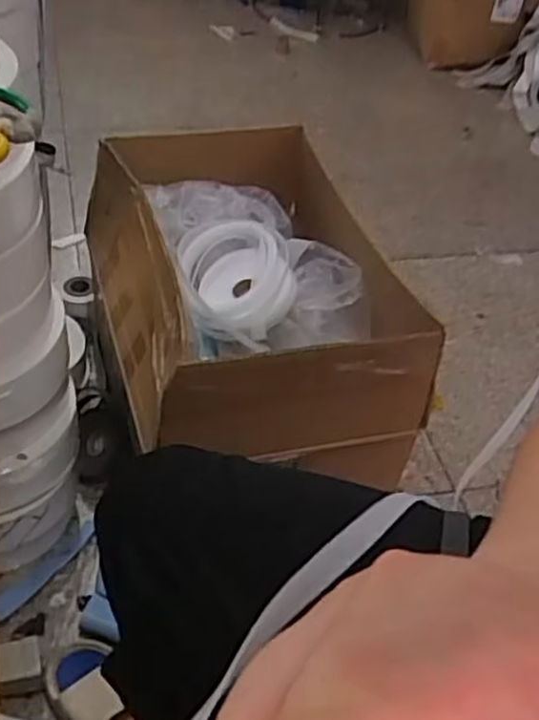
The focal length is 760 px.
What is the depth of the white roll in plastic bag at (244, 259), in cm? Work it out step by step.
Edges: (146, 187), (367, 336)
Actual size ~ 39.3 cm
Size in the image = sqrt((367 - 146)**2 + (336 - 187)**2) = 267 px
Depth = focal length * actual size / size in the image = 760 * 39.3 / 267 = 111.9 cm
